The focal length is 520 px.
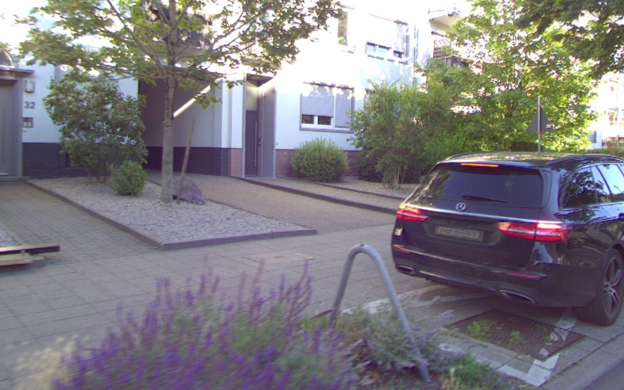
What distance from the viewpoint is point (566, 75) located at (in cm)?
1830

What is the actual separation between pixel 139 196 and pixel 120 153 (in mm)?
1741

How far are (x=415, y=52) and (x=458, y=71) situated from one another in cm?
348

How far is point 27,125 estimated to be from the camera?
1235 centimetres

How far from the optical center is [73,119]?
11.7 meters

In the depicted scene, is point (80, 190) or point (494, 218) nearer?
point (494, 218)

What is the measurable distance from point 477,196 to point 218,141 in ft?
41.7

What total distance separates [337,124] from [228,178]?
5821mm

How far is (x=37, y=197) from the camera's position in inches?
400

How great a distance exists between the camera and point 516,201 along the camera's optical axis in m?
4.46

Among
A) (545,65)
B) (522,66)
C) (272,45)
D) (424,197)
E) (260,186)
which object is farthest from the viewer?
(522,66)

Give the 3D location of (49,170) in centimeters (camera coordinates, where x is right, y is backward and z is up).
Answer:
(-664, -1278, 61)

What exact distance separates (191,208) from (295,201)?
3.28 metres

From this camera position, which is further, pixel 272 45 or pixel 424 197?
pixel 272 45

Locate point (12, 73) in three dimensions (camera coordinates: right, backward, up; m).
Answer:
(-7.21, -11.96, 2.81)

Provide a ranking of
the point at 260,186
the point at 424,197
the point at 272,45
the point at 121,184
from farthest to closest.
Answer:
the point at 260,186 → the point at 121,184 → the point at 272,45 → the point at 424,197

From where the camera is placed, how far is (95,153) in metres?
11.8

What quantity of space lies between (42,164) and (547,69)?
17491 mm

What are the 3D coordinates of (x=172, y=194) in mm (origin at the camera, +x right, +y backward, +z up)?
(-2747, -10096, 20)

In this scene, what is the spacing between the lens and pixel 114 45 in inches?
458

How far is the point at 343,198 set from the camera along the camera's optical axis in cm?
1290

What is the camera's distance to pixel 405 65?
22.1 m

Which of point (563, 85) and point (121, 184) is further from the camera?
point (563, 85)
